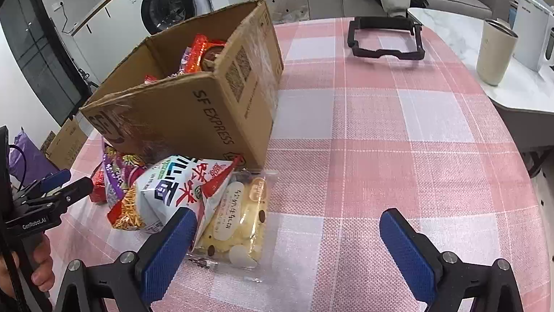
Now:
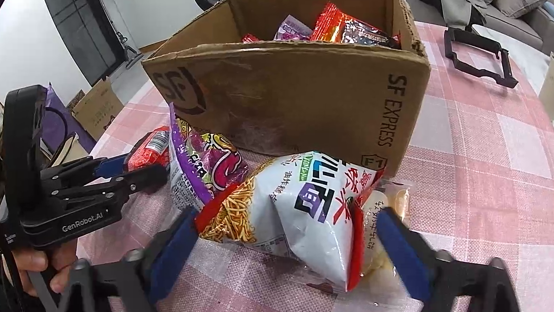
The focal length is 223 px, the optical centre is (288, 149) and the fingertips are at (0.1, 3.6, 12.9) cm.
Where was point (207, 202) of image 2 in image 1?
[117, 202]
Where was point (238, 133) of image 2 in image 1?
[146, 152]
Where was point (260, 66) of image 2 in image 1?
[134, 105]
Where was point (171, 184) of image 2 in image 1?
[106, 193]
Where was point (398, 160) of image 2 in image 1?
[251, 153]
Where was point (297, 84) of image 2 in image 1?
[156, 111]
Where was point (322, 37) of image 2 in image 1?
[191, 65]
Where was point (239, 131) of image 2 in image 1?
[146, 150]
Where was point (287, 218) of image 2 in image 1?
[154, 206]
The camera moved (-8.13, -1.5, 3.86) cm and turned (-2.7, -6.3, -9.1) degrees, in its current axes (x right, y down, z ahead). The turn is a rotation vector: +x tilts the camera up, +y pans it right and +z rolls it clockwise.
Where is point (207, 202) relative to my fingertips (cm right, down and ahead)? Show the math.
Match in image 1: (117, 202)
Lens distortion: too large to triangulate
Depth by eye ≈ 11.4 cm
Right of the camera ≈ -4.4 cm
Down from the camera ≈ 2.9 cm
Offset = (right, down, depth) - fingertips = (-4.4, 2.9, 11.4) - (0.1, 3.6, 12.9) = (-4.5, -0.7, -1.5) cm
Would the fingertips close on that exact spot? maybe
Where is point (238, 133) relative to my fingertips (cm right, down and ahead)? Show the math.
Match in image 1: (146, 152)
Lens distortion: too large to triangulate
Depth by eye ≈ 17.6 cm
Right of the camera ≈ -4.1 cm
Down from the camera ≈ -1.3 cm
Offset = (right, down, depth) - fingertips = (-4.1, -1.3, 17.6) - (0.1, 3.6, 12.9) = (-4.2, -4.9, 4.7) cm
Would the fingertips close on that exact spot? no
